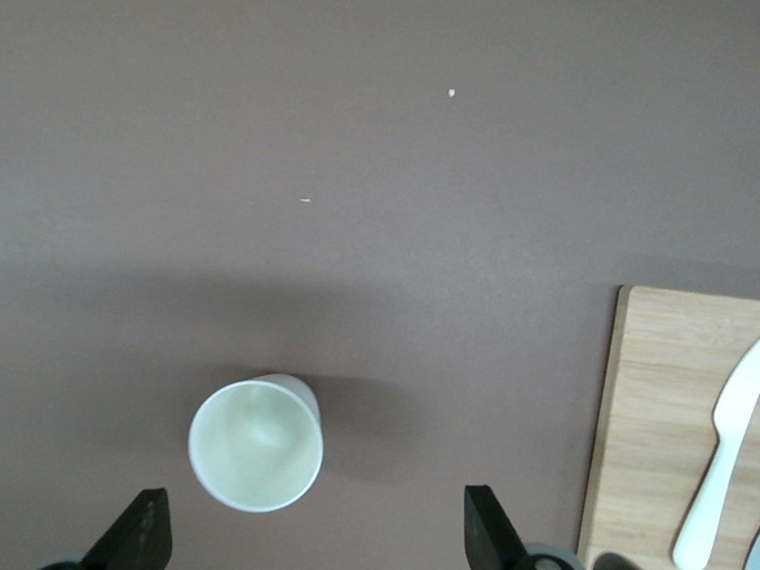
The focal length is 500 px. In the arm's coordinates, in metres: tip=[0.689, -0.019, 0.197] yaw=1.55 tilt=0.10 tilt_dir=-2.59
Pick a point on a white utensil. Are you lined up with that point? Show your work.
White utensil: pixel (717, 468)
Going straight down, the gripper lands at: (346, 385)
Gap right in the image ≈ 0.252 m
Gap up in the image ≈ -0.055 m
Image right, in the arm's axes = (cos(yaw), sin(yaw)) = (cos(1.55), sin(1.55)) = (0.021, 1.000)
Image up, in the arm's axes = (-sin(yaw), cos(yaw)) = (-1.000, 0.021)
Move = gap right * image right + gap up * image up = 0.252 * (0.021, 1.000) + (-0.055) * (-1.000, 0.021) = (0.060, 0.251) m
Target = tip + move = (0.689, -0.019) + (0.060, 0.251) = (0.749, 0.232) m
Length of the move = sqrt(0.060^2 + 0.251^2) = 0.258 m
Lined up (within 0.02 m)? 0.258 >= 0.02, so no
